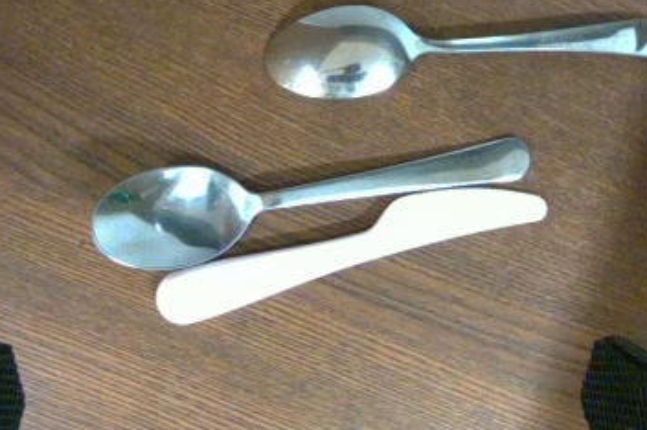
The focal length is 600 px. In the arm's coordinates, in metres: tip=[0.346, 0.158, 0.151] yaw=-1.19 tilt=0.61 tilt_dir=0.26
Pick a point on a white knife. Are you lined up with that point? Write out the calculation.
White knife: at (208, 289)
Going straight down, the gripper lands at: (274, 297)
Offset right in the image ≈ -0.028 m
Offset up in the image ≈ 0.004 m
Image right, in the arm's axes = (cos(yaw), sin(yaw)) = (cos(-1.19), sin(-1.19)) = (0.372, -0.928)
Image up, in the arm's axes = (-sin(yaw), cos(yaw)) = (0.928, 0.372)
Move = offset right × image right + offset up × image up = -0.028 × (0.372, -0.928) + 0.004 × (0.928, 0.372) = (-0.007, 0.027) m
New position = tip + move = (0.346, 0.158) + (-0.007, 0.027) = (0.339, 0.185) m
Length of the move = √((-0.007)² + 0.027²) = 0.028 m
Lined up (within 0.02 m)? 0.028 ≥ 0.02, so no
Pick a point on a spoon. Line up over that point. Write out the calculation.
Spoon: at (344, 52)
Going straight down, the gripper lands at: (274, 297)
Offset right in the image ≈ 0.029 m
Offset up in the image ≈ 0.107 m
Image right, in the arm's axes = (cos(yaw), sin(yaw)) = (cos(-1.19), sin(-1.19)) = (0.372, -0.928)
Image up, in the arm's axes = (-sin(yaw), cos(yaw)) = (0.928, 0.372)
Move = offset right × image right + offset up × image up = 0.029 × (0.372, -0.928) + 0.107 × (0.928, 0.372) = (0.110, 0.013) m
New position = tip + move = (0.346, 0.158) + (0.110, 0.013) = (0.456, 0.171) m
Length of the move = √(0.110² + 0.013²) = 0.111 m
Lined up before the move (within 0.02 m)? 0.111 ≥ 0.02, so no
